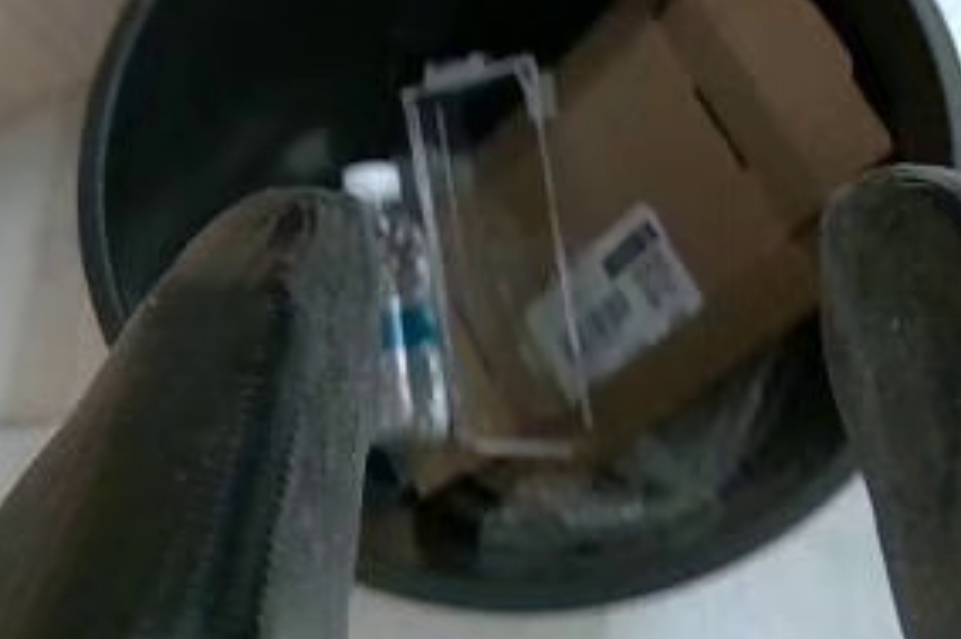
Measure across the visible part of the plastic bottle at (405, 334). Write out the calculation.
Real size ≈ 13.1 cm
Edge pixels: (377, 163), (422, 437)
Size in the image = √((422 − 377)² + (437 − 163)²) = 278 px
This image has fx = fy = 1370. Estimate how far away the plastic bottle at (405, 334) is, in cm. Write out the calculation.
Depth = focal length × real size / size in the image = 1370 × 13.1 / 278 = 64.6 cm
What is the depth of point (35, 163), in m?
0.75
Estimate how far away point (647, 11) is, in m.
0.56
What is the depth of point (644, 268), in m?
0.58
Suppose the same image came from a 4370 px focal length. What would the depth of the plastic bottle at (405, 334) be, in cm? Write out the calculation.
Depth = focal length × real size / size in the image = 4370 × 13.1 / 278 = 205.9 cm
